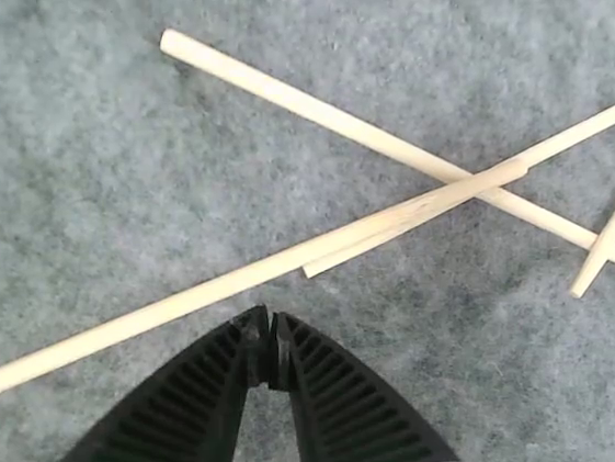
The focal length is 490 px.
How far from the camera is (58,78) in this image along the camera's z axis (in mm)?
125

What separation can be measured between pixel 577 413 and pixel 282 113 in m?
0.142

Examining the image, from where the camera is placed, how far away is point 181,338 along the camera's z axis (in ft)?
0.443

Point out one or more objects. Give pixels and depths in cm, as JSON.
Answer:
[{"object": "long chopstick", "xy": [169, 311], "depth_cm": 13.2}]

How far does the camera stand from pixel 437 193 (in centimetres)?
15.1

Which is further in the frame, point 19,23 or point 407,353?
point 407,353

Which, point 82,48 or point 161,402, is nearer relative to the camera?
point 161,402

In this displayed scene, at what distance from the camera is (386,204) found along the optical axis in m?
0.150

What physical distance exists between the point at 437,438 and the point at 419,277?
0.072 metres

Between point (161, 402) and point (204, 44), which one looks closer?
point (161, 402)

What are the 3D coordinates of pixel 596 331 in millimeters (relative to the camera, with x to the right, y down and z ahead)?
(100, 35, 170)

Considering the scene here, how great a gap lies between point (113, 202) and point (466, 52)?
114 millimetres

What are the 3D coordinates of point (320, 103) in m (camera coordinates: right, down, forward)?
(0.004, -0.036, 0.142)

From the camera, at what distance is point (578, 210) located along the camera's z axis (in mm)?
168

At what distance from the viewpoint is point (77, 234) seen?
0.418 ft

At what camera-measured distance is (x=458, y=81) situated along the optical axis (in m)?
0.155

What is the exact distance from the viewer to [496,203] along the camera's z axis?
15.7 centimetres

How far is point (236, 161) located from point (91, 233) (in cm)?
4.2
